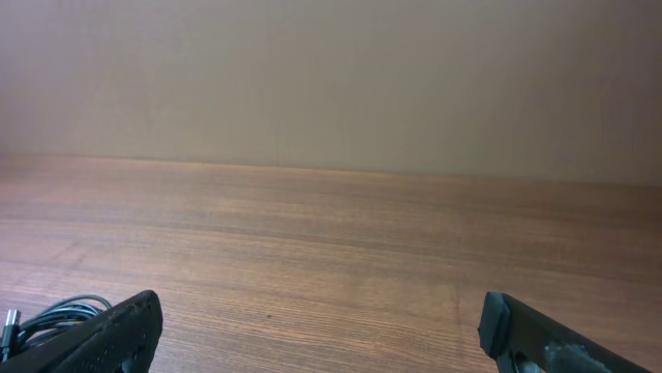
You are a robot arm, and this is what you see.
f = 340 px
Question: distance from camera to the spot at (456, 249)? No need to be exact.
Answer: 16 inches

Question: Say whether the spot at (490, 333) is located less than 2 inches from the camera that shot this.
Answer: no

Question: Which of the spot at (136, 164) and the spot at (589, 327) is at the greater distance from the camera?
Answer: the spot at (136, 164)

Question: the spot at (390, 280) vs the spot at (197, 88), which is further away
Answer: the spot at (197, 88)

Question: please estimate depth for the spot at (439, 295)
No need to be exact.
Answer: 14 inches

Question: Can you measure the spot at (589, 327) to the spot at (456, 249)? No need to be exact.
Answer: 6 inches

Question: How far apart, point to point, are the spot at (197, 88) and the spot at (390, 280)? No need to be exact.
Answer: 20 inches

